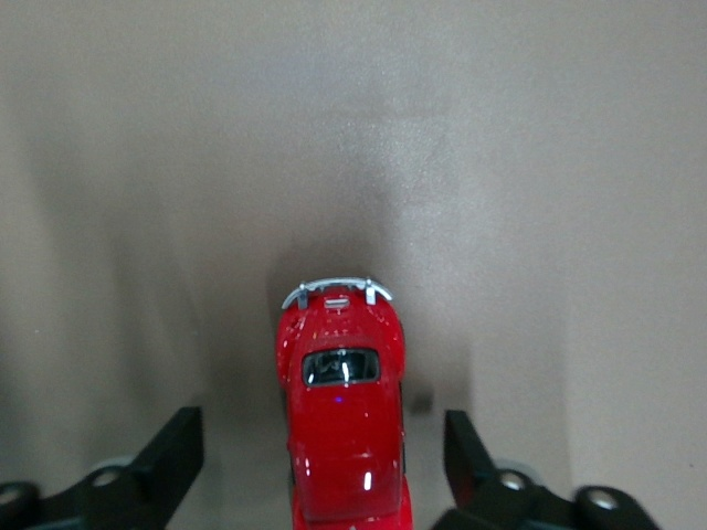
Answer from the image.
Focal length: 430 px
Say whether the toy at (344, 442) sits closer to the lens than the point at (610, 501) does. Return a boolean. false
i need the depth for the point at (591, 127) 16 cm
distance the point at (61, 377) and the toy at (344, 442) 12 cm
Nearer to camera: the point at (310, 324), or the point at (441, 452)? the point at (310, 324)
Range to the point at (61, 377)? 17 cm
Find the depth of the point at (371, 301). 15 cm
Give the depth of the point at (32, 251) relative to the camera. 16 cm
